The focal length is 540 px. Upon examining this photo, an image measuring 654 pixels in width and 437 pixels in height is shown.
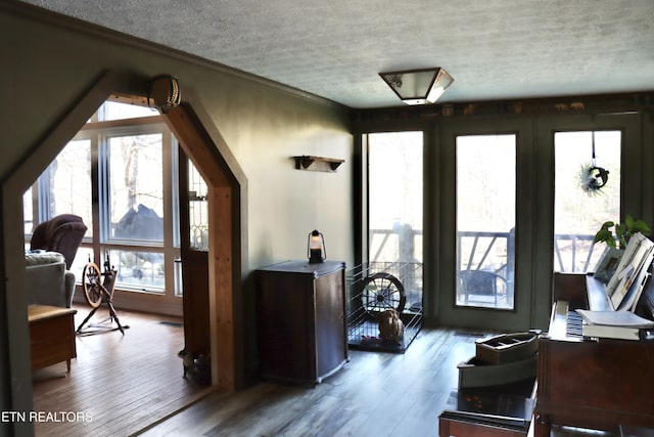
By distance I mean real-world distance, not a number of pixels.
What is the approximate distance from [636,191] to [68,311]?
5.11 m

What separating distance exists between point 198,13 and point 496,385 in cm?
229

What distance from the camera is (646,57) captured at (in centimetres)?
363

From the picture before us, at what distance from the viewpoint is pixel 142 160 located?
6734 mm

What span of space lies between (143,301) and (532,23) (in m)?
5.45

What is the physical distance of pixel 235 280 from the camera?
3975 mm

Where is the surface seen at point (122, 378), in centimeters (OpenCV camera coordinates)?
(-161, 126, 426)

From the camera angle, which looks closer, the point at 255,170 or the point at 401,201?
the point at 255,170

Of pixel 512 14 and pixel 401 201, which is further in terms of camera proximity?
pixel 401 201

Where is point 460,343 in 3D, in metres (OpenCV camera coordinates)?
(1.26, 1.18, 5.12)

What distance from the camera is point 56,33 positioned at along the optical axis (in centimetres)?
265

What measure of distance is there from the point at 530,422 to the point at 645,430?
16.7 inches

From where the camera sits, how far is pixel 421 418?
3449mm

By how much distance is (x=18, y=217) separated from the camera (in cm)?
245

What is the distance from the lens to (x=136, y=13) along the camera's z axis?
8.61ft

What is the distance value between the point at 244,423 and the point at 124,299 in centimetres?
396

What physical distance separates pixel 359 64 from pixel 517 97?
7.33ft

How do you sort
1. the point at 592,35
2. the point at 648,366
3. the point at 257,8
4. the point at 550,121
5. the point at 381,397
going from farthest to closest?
the point at 550,121 > the point at 381,397 > the point at 592,35 > the point at 257,8 > the point at 648,366

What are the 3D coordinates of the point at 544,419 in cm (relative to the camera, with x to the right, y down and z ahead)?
(91, 83, 225)

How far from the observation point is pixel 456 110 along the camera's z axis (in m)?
5.63

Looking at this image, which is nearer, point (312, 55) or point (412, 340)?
point (312, 55)

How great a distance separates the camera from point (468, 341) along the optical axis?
5.19 m

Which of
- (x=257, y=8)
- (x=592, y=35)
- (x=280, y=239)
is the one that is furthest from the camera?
(x=280, y=239)
